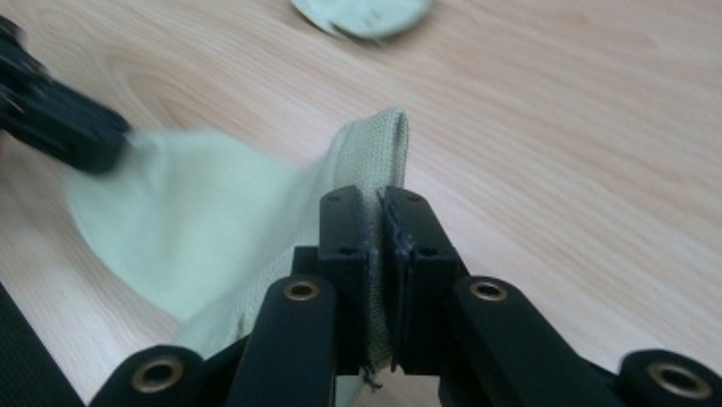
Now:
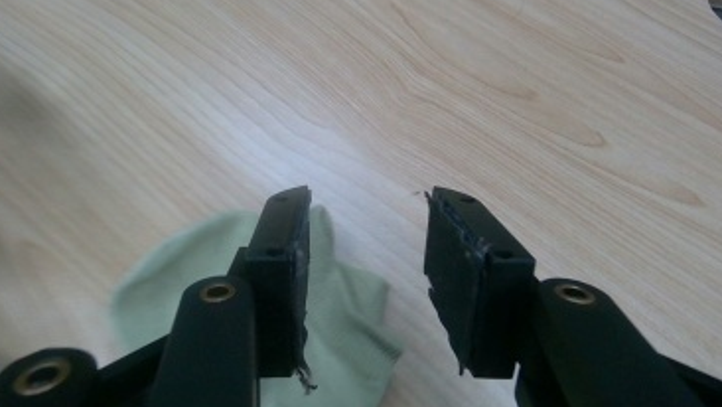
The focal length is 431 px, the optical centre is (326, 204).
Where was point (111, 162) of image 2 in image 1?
[268, 88]
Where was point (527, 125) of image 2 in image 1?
[587, 41]
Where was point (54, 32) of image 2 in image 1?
[213, 16]
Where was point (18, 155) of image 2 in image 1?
[203, 89]
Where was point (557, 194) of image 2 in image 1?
[620, 84]
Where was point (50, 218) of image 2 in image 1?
[231, 123]
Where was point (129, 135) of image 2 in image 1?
[277, 71]
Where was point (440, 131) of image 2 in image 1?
[515, 51]
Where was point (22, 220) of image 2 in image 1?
[213, 126]
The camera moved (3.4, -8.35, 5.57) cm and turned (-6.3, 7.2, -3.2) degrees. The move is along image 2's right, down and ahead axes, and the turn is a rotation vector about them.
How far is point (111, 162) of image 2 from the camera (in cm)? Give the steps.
Match in image 1: (268, 88)
Lens distortion: small
Corrected for the turn = (268, 88) rotated by (6.3, -7.2, 3.2) degrees = (217, 27)
Shift in y = 27 - 162 = -135 px
Pixels from centre = 27 - 204 = -177 px
Depth = (focal length * move down - pixels from centre * move ahead) / shift = (431 * (-8.35) - (-177) * 5.57) / (-135) = (-3598.85 - (-985.89)) / (-135) = -2612.96 / (-135) = 19.4 cm
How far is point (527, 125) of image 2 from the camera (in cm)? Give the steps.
Match in image 1: (587, 41)
Lens distortion: small
Corrected for the turn = (587, 41) rotated by (6.3, -7.2, 3.2) degrees = (537, 11)
Shift in y = 11 - 125 = -114 px
Pixels from centre = 11 - 204 = -193 px
Depth = (focal length * move down - pixels from centre * move ahead) / shift = (431 * (-8.35) - (-193) * 5.57) / (-114) = (-3598.85 - (-1075.01)) / (-114) = -2523.84 / (-114) = 22.1 cm
